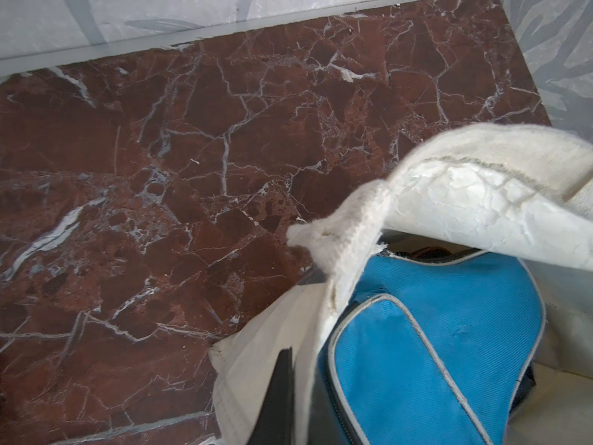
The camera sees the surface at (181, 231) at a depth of 31.5 centimeters.
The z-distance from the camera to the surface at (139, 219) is 30.5 centimeters.
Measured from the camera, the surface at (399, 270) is 20.7 centimeters away.
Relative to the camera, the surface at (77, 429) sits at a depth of 26.9 centimeters.
